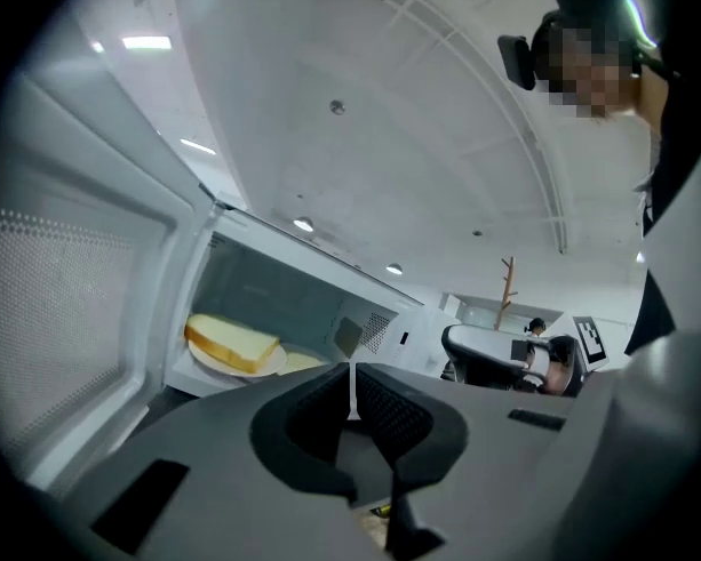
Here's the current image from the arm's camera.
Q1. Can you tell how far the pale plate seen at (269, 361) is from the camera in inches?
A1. 9

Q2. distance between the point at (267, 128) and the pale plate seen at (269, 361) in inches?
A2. 126

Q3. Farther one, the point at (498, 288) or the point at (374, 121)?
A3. point at (498, 288)

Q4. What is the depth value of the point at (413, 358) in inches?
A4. 10

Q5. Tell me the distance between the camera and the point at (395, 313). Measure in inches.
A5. 11

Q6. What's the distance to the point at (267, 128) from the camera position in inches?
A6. 78

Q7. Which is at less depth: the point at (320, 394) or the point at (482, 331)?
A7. point at (320, 394)

